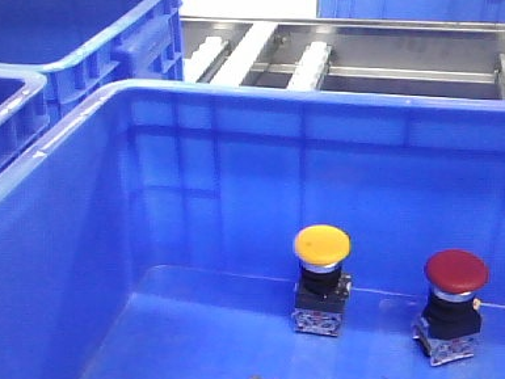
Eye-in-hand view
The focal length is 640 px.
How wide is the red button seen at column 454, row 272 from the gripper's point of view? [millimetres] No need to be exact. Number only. 37
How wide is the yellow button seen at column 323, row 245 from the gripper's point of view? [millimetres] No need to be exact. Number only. 36
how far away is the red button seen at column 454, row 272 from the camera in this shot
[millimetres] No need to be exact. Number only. 397
